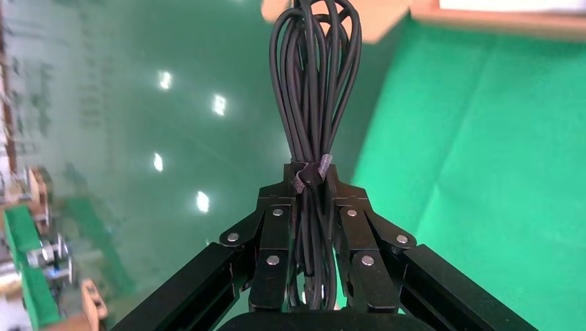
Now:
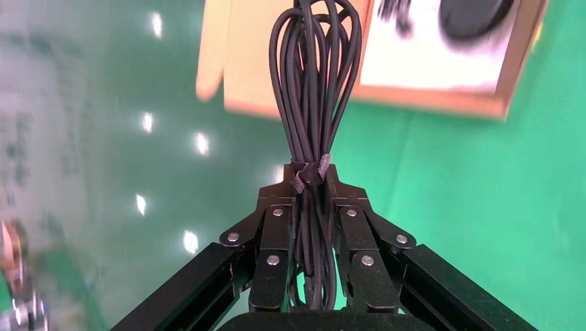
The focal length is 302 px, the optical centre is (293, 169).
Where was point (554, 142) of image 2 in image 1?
out of view
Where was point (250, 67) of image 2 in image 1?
out of view
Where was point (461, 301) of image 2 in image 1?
on the gripper
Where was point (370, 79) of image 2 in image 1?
[449, 4]
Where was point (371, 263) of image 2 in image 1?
on the gripper
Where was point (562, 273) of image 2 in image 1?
out of view
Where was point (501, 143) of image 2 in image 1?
out of view
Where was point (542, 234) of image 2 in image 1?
out of view
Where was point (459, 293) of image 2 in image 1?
on the gripper
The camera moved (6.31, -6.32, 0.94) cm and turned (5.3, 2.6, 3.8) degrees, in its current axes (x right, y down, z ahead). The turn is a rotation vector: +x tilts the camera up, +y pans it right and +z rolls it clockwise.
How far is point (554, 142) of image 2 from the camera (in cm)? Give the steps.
Match in image 1: out of view, so can't triangulate
Depth by eye: about 26.8 cm
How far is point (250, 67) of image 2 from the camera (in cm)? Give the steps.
Match in image 1: out of view, so can't triangulate
Depth by eye: about 45.6 cm
